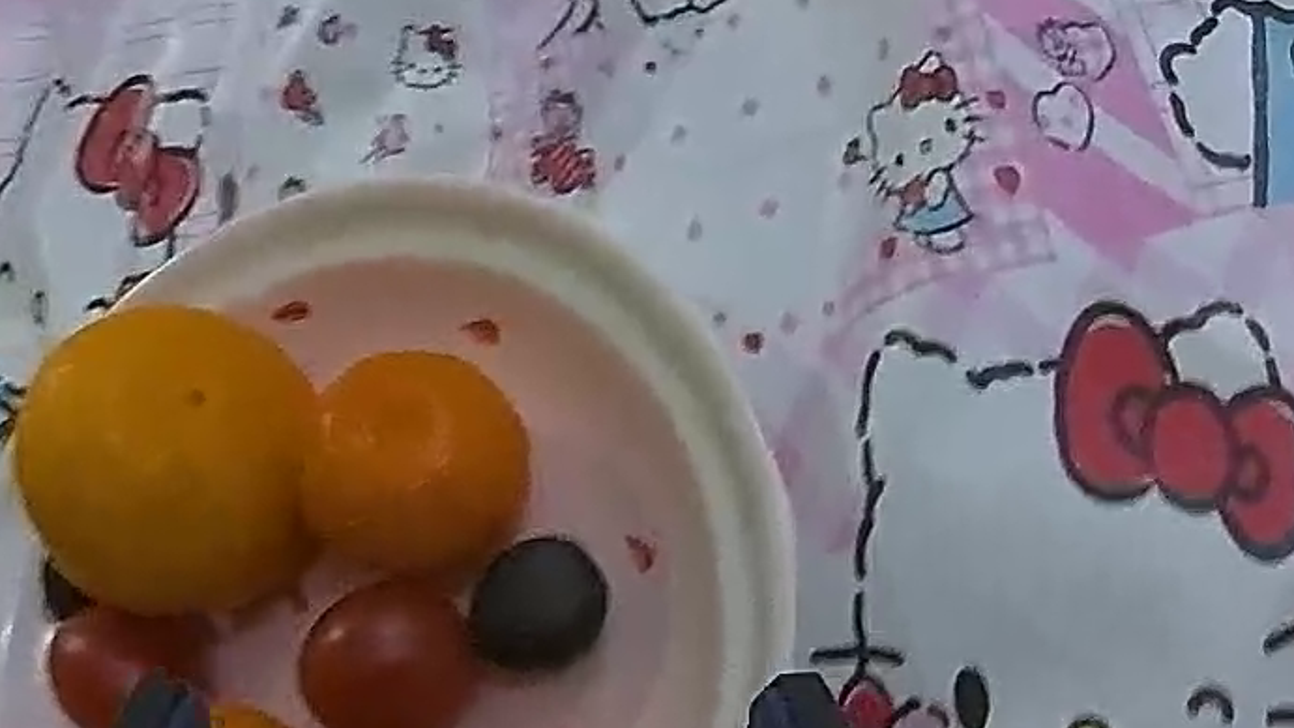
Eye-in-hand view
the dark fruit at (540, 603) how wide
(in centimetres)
2.4 cm
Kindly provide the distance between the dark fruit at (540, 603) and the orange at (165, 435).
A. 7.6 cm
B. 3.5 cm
A. 7.6 cm
